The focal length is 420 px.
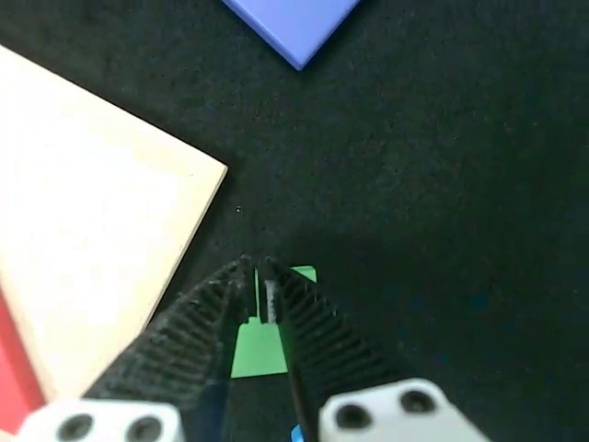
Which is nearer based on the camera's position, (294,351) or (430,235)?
(294,351)

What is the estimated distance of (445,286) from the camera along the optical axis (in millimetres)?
156

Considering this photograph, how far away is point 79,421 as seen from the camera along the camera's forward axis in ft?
0.235

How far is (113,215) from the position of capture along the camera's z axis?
0.143 metres

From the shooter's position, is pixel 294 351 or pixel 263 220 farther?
pixel 263 220

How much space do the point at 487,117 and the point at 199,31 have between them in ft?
0.350

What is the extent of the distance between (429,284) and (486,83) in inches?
2.98

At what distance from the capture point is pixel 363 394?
0.078 metres

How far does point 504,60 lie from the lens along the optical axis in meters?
0.151

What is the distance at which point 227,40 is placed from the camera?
0.144 m

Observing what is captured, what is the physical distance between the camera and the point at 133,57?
14.2 cm

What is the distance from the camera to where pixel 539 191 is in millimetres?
156

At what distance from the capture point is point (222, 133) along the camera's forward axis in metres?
0.146

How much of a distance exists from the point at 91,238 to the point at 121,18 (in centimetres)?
7.5

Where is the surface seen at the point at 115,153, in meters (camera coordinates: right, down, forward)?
(-0.059, -0.021, 0.142)

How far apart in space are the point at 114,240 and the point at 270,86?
76mm

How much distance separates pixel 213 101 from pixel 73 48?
4.9 centimetres

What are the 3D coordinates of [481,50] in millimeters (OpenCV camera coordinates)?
(69, -59, 151)

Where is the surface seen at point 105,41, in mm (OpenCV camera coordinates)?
(-61, -58, 140)

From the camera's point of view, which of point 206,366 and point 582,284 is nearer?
point 206,366

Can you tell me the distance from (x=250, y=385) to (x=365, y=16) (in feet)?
0.454
